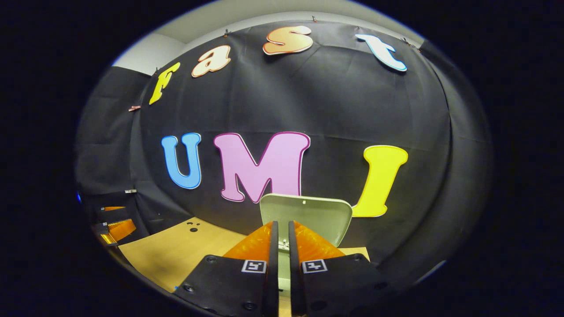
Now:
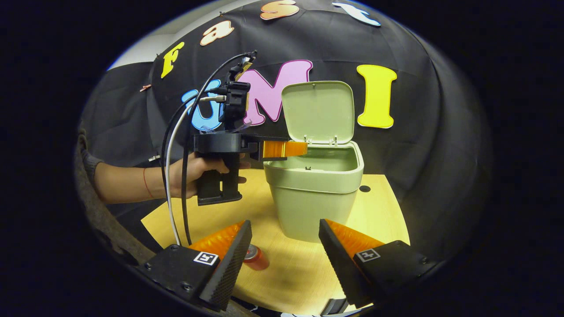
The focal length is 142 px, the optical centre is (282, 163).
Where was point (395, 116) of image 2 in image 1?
[390, 202]
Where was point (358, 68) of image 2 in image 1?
[366, 151]
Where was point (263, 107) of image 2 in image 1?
[243, 185]
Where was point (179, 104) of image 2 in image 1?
[159, 147]
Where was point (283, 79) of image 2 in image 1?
[270, 159]
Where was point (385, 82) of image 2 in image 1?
[392, 168]
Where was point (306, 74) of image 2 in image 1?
[299, 156]
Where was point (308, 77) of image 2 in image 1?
[301, 160]
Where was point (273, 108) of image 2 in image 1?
[255, 190]
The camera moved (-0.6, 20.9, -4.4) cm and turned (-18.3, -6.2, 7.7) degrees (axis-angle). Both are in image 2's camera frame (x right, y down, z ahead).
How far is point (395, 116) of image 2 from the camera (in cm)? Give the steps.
Same point in image 1: (390, 202)
Lens distortion: too large to triangulate
Depth: about 41.5 cm
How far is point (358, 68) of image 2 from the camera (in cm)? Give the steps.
Same point in image 1: (366, 151)
Lens distortion: too large to triangulate
Depth: about 34.8 cm
